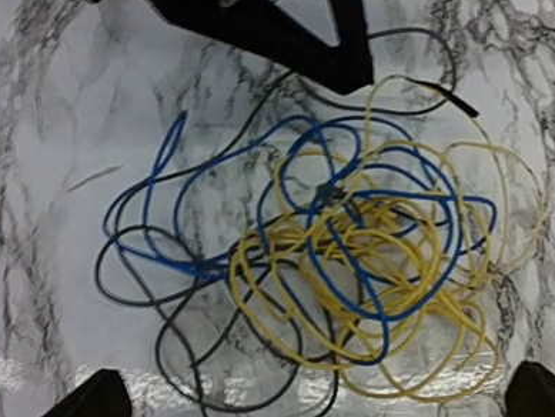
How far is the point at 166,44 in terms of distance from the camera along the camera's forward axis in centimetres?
24.7

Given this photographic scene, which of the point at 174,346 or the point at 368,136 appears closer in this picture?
the point at 174,346

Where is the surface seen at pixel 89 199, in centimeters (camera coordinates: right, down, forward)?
(-8.8, -0.3, 22.1)

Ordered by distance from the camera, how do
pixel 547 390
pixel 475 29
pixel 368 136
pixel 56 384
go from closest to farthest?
pixel 547 390
pixel 56 384
pixel 368 136
pixel 475 29

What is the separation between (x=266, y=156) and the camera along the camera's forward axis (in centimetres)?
22.8

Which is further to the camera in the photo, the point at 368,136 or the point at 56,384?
the point at 368,136

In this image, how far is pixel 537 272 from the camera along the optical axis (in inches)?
8.28

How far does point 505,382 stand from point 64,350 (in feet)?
0.64

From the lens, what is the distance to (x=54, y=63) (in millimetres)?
244

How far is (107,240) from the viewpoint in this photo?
0.705 ft

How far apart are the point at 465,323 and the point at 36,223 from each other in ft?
0.66

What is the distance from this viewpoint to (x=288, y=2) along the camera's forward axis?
25.7 cm

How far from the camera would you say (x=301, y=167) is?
0.742 ft

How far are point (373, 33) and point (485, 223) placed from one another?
0.12m

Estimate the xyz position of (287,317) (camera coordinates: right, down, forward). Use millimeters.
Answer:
(4, 46, 205)

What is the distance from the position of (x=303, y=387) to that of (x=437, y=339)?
6.1 centimetres

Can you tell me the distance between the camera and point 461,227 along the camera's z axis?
210 millimetres

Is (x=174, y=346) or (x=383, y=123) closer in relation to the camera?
(x=174, y=346)

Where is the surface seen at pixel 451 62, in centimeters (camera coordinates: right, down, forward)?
(9.4, -7.8, 24.6)

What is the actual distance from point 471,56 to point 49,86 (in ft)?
0.76

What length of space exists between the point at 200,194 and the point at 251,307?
56mm

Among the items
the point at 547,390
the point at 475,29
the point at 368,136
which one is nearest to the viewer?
the point at 547,390

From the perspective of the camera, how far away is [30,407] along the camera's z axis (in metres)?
0.19
